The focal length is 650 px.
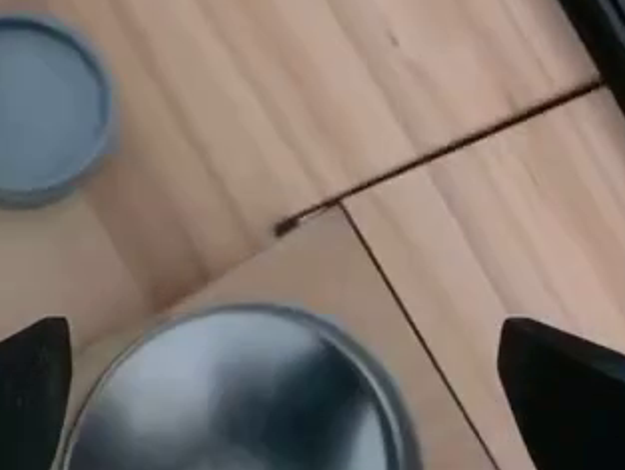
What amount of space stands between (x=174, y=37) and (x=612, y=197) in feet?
0.799

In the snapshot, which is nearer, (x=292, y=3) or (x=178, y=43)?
(x=178, y=43)

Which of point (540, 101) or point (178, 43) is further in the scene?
point (540, 101)

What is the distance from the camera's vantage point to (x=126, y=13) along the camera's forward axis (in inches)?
10.45

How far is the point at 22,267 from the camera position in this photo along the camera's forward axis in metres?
0.231

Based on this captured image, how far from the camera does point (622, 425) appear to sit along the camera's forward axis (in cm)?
8.4

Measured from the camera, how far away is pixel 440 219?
1.031 feet

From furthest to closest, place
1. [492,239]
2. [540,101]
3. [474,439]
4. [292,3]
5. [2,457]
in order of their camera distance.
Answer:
[540,101] → [492,239] → [292,3] → [474,439] → [2,457]

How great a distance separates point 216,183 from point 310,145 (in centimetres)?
4.9

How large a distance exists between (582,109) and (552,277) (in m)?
0.097

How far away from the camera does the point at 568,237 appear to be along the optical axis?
0.346 metres

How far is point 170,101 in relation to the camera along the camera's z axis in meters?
0.267

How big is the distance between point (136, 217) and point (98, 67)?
0.061m

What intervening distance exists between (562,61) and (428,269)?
149mm

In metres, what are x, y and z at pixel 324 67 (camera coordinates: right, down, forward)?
(0.005, -0.078, 0.302)

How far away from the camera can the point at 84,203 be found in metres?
0.245

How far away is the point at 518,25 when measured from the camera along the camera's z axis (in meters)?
0.357

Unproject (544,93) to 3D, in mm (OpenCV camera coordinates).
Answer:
(121, -75, 357)

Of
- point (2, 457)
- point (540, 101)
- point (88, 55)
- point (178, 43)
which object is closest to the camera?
point (2, 457)

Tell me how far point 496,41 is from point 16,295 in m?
0.267

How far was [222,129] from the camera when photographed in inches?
10.82

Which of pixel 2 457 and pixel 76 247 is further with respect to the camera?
pixel 76 247

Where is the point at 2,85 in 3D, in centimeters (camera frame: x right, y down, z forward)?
(-10.7, -5.2, 21.2)
